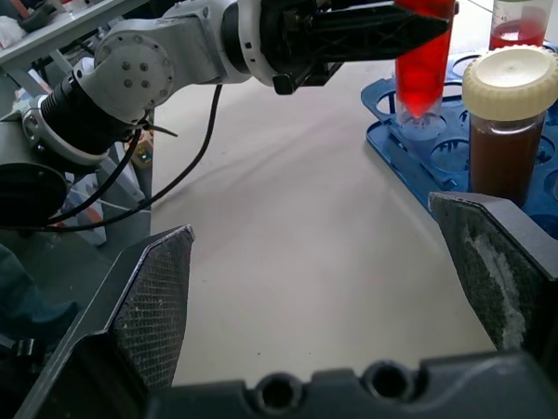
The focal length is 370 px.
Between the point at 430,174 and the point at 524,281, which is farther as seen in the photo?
the point at 430,174

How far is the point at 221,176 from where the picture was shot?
0.345 m

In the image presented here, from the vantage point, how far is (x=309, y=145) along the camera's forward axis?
0.339 meters

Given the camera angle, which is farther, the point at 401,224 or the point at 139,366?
the point at 401,224

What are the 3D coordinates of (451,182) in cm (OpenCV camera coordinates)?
(10.4, -1.6, 21.9)

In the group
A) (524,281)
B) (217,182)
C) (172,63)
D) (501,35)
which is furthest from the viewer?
(217,182)

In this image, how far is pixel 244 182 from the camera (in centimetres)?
33.1

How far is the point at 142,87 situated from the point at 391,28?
0.547 ft

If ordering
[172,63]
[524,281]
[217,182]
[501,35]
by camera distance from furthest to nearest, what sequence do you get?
[217,182] > [172,63] > [501,35] > [524,281]

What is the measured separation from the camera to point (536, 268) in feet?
0.200

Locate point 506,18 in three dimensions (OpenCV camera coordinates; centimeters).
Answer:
(12.6, -10.6, 19.9)

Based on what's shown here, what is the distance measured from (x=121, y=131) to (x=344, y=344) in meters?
0.222

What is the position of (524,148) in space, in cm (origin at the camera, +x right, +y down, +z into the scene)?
(10.7, -2.6, 15.6)

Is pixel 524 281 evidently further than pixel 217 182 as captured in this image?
No

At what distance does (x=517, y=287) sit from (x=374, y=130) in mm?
268

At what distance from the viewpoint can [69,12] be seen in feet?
4.124

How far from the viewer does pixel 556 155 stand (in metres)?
0.198

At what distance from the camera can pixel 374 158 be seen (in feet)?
1.004

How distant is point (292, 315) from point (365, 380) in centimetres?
19.3

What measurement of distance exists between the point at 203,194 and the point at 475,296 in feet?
0.921

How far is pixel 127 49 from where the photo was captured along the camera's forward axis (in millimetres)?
237

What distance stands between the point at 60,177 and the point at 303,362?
0.740ft

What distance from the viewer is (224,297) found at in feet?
0.841
